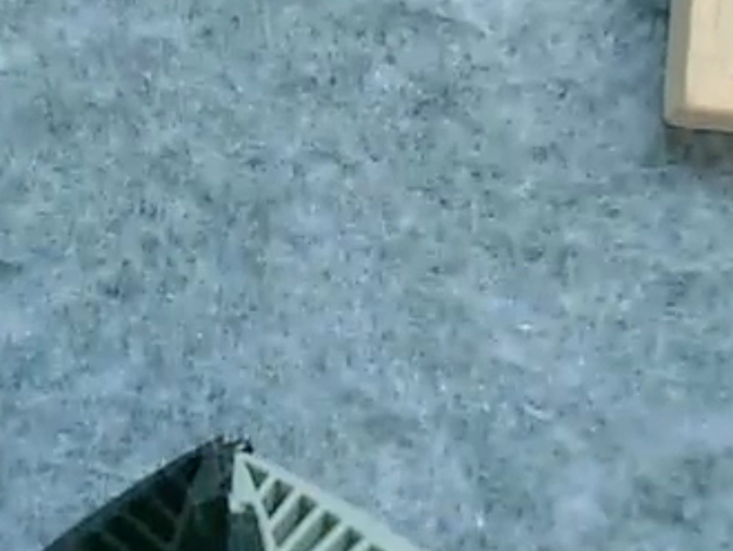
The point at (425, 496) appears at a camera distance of 13.0 cm.
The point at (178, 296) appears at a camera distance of 13.2 cm.
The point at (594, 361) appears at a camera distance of 13.3 cm.
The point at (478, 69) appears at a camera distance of 13.6 cm.
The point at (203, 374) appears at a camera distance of 13.1 cm.
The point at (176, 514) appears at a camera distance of 11.3 cm.
